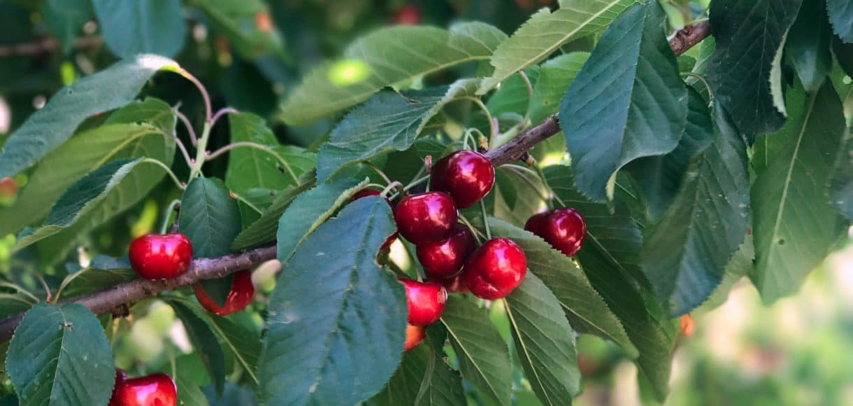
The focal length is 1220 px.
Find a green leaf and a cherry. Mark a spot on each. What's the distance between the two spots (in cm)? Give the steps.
Green leaf: pixel (386, 65), depth ~ 50.1 cm
Cherry: pixel (463, 176), depth ~ 43.6 cm
Offset across the image ~ 5.5 cm
Depth offset = 50.1 - 43.6 = 6.5 cm
Straight-line distance = sqrt(offset across the image**2 + depth offset**2) = sqrt(5.5**2 + 6.5**2) = 8.5 cm
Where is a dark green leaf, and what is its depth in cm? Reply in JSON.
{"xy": [700, 224], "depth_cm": 40.8}
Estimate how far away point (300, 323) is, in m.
0.389
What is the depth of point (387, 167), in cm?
49.0
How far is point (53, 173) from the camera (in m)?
0.542
